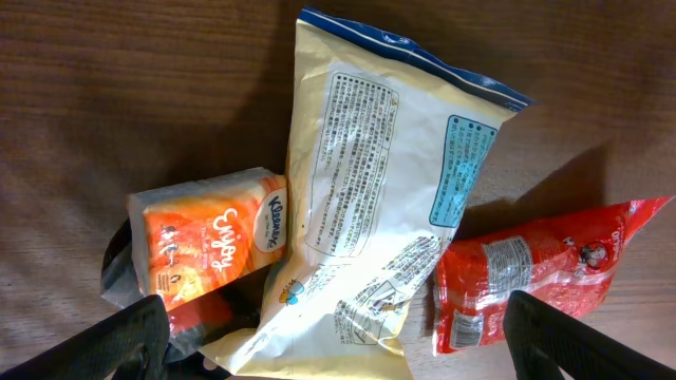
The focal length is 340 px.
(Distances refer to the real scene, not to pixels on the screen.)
### The spot at (379, 71) and the spot at (392, 265): distance?
roughly 107 mm

### The spot at (423, 229) and the spot at (651, 337): distance?
roughly 344 mm

### The spot at (494, 201) and the spot at (653, 98): distance?
roughly 129 mm

### What's the camera depth reading for the spot at (423, 229)?
175 mm or so.

### Assess if the spot at (651, 337) is at a larger distance from the camera than the spot at (494, 201). Yes or no?
Yes.

### please estimate depth for the spot at (653, 98)
Close to 235 mm.

